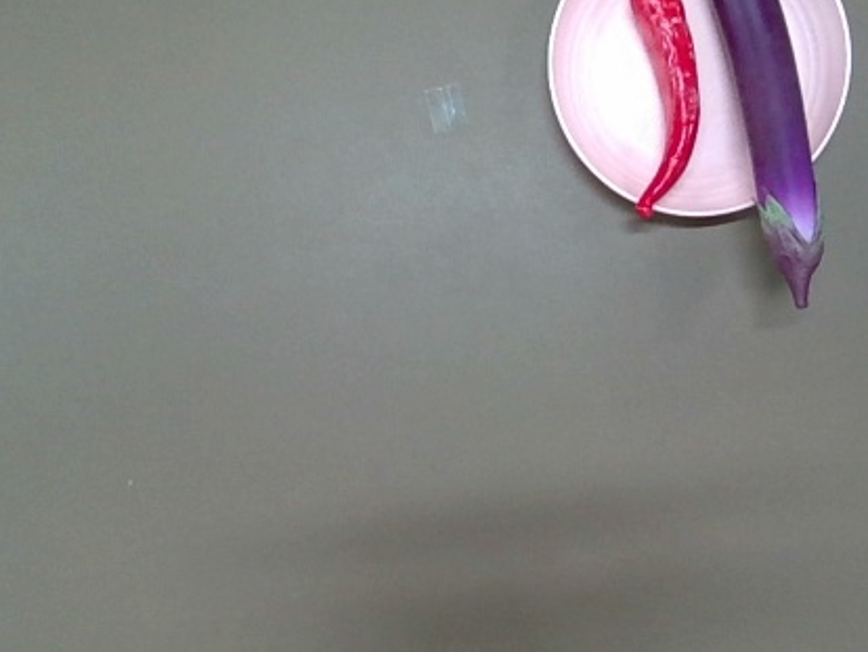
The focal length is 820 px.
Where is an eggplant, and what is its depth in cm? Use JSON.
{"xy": [749, 17], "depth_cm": 50.7}
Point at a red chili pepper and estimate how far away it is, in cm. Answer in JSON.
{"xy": [657, 7], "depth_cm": 51.9}
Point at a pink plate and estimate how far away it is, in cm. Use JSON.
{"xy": [600, 80], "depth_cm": 54.5}
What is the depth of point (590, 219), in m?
0.56
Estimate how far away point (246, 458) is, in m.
0.58
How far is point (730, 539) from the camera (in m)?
0.58
